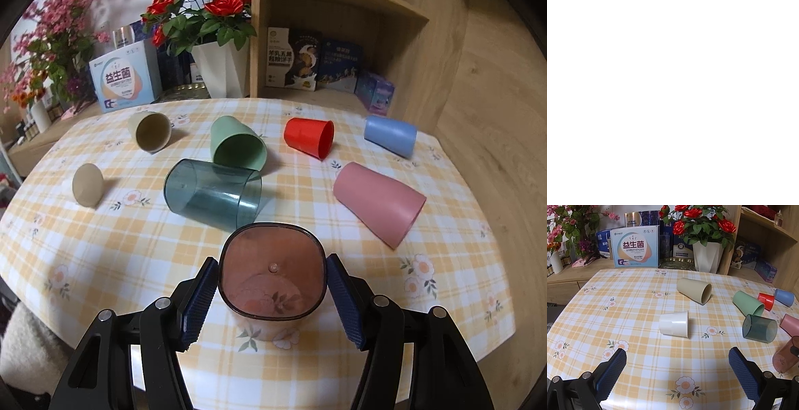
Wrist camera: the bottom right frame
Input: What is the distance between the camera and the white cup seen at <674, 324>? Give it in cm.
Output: roughly 28 cm
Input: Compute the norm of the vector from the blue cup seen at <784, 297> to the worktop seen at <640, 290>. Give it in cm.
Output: roughly 66 cm
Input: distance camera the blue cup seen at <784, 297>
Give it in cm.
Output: roughly 44 cm
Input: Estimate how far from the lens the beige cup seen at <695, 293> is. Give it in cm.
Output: roughly 38 cm
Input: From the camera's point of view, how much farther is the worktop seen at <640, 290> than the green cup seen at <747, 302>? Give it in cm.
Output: roughly 11 cm
